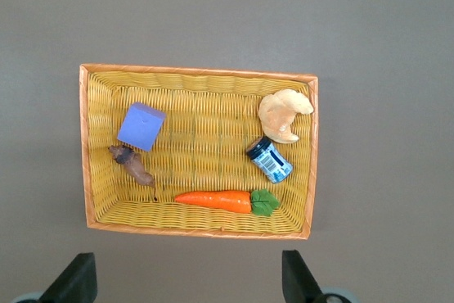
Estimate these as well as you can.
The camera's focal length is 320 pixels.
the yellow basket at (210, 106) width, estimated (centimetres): 39.0
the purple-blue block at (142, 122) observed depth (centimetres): 51.8
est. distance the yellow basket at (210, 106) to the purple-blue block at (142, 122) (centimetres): 12.7
